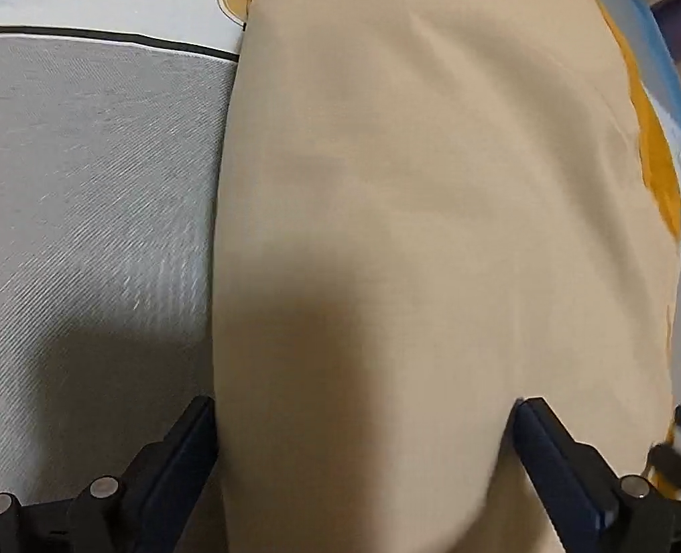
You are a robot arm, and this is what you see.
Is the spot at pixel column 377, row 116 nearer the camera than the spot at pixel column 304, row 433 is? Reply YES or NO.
NO
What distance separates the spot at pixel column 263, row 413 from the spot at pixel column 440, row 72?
4.7 inches
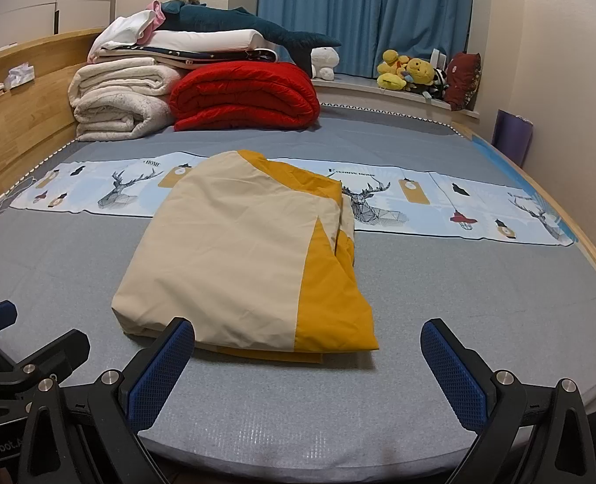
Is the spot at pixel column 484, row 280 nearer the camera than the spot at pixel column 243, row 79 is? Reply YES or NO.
YES
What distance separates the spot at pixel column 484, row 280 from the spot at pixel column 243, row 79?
35.8 inches
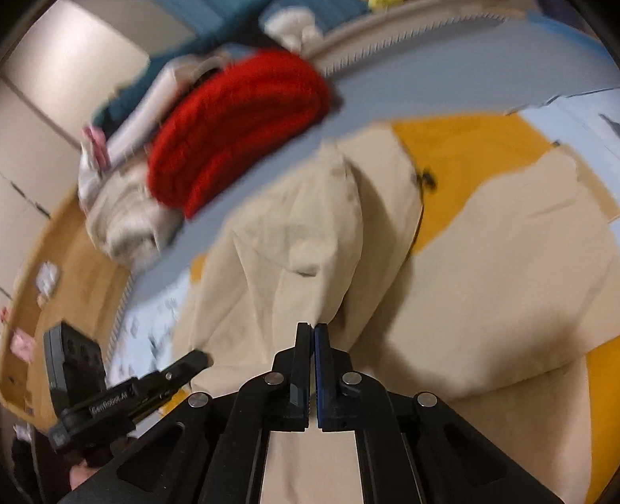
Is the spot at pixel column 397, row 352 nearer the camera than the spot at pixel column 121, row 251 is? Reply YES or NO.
YES
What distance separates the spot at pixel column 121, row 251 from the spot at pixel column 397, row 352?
43.7 inches
